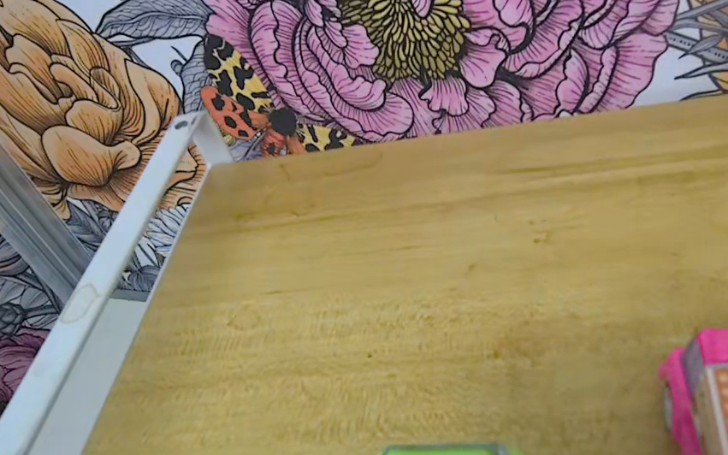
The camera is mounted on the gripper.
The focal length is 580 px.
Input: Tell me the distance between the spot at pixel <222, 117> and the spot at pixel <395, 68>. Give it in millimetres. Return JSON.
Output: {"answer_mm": 177}
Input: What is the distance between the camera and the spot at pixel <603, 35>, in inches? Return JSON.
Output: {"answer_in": 14.3}
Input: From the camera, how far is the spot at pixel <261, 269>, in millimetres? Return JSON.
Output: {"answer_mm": 202}
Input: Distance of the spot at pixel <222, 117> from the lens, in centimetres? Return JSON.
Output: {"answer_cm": 53.6}
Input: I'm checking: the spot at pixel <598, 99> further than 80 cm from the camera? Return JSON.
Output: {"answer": false}
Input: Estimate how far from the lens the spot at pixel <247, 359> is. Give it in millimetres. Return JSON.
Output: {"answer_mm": 175}
